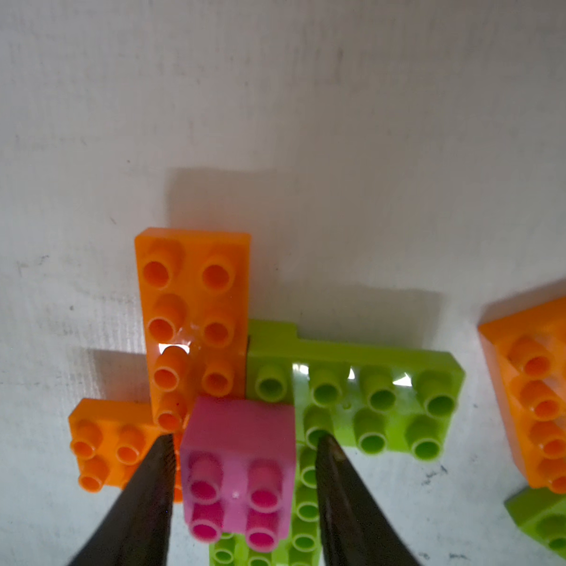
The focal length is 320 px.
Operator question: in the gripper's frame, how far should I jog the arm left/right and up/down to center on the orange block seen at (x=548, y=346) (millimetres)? 97 millimetres right, then 25 millimetres up.
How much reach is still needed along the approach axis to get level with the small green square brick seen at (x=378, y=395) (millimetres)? 9 millimetres.
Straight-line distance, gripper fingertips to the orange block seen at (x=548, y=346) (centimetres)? 10.2 centimetres.
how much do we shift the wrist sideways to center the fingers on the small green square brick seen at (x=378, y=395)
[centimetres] 4.1 centimetres right.
